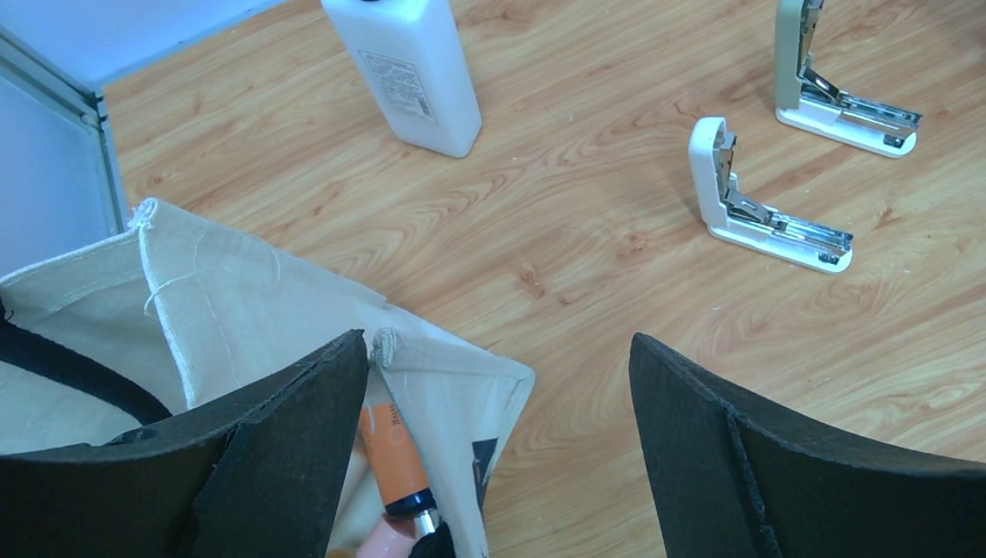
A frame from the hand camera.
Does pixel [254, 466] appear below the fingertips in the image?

yep

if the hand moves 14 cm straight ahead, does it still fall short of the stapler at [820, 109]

yep

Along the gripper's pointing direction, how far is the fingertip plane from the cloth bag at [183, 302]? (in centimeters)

2.9 cm

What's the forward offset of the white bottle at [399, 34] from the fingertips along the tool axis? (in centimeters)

24.6 cm

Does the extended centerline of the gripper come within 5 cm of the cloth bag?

nope

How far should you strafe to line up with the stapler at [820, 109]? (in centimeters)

right: 25.7 cm

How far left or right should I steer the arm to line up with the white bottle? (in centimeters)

left: 6.5 cm

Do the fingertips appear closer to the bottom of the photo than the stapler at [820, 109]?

yep

